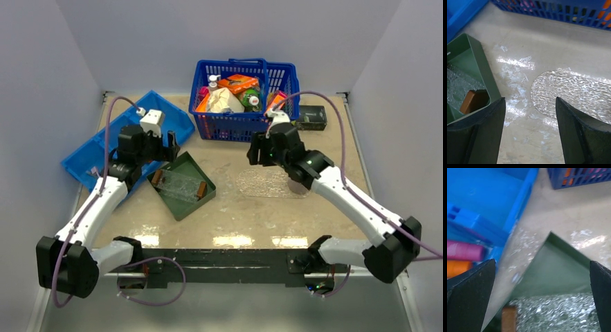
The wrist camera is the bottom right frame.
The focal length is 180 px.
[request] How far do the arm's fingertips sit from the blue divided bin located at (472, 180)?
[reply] 0.288 m
